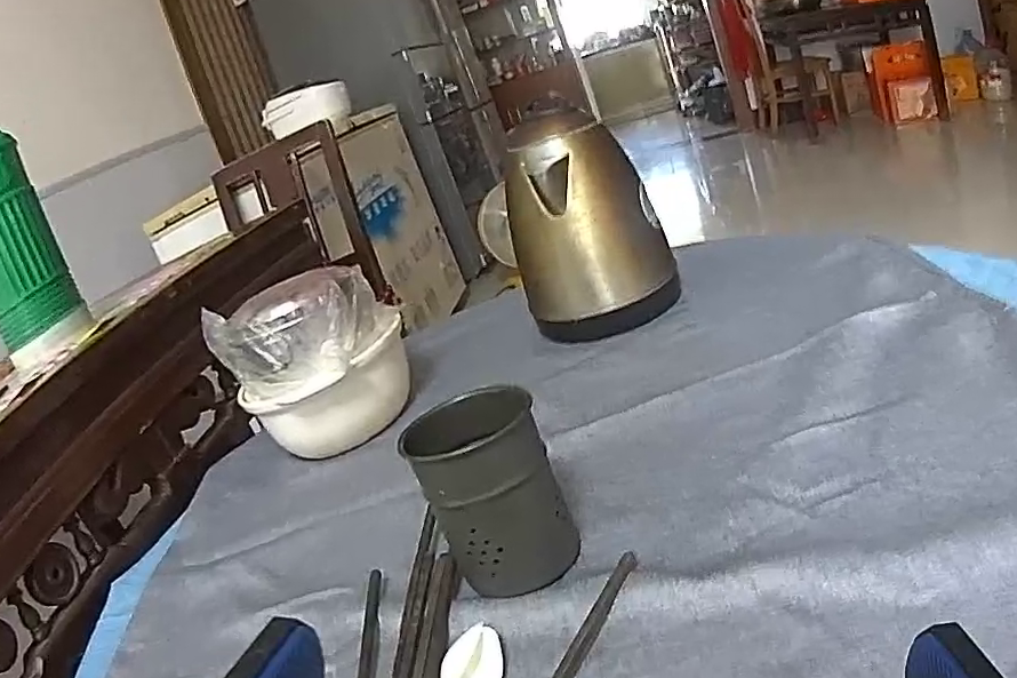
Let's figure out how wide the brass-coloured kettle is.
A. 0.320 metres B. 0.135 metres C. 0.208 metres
B.
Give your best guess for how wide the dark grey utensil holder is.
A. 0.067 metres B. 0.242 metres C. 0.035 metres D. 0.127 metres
A.
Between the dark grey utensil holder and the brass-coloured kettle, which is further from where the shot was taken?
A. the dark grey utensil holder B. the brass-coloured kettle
B.
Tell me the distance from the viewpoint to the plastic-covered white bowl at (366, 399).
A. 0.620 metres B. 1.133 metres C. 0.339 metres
A.
